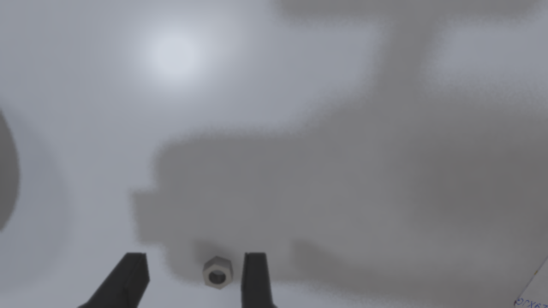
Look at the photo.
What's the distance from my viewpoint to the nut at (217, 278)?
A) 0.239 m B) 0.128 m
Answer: B
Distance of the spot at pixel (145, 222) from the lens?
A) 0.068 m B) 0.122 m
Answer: B
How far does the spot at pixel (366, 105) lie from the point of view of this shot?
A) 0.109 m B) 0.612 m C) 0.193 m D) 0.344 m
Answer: A
